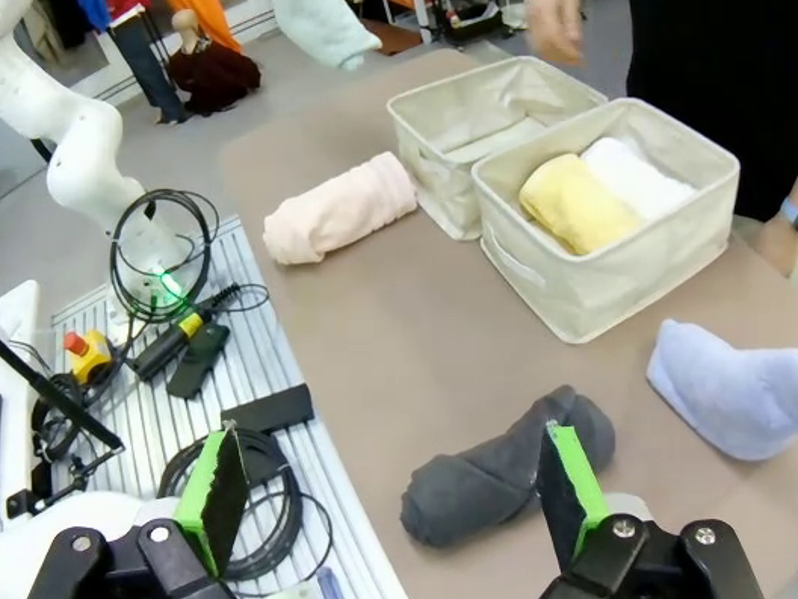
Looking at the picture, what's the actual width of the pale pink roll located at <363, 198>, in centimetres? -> 9.4
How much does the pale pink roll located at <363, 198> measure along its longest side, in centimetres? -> 23.2
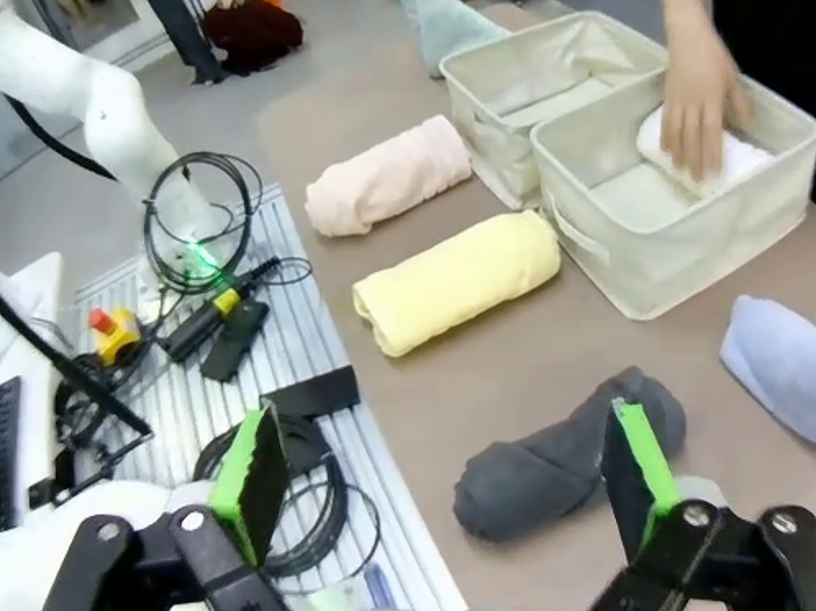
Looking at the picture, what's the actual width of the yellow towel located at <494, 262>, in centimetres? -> 8.9
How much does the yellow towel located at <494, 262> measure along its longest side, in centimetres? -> 22.3
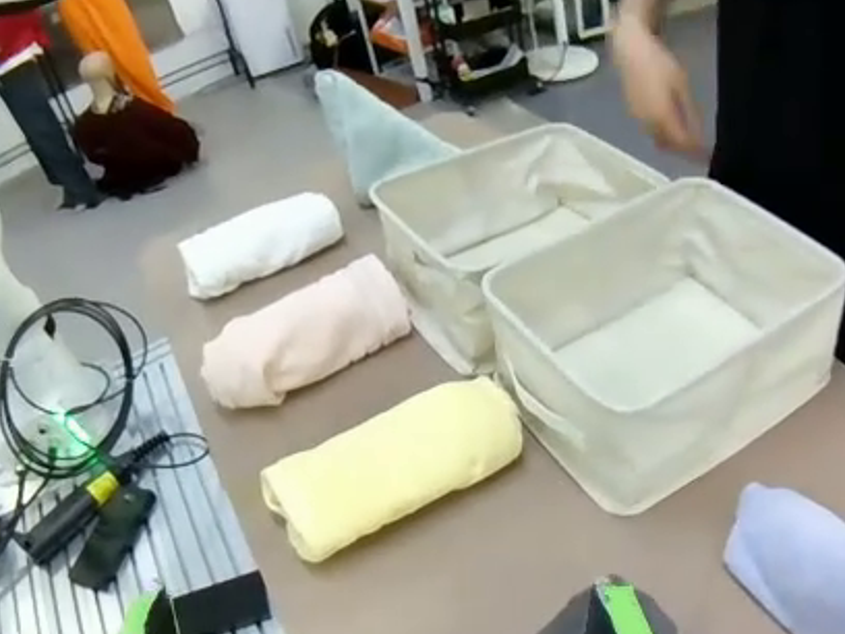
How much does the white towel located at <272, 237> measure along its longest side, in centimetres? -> 21.3
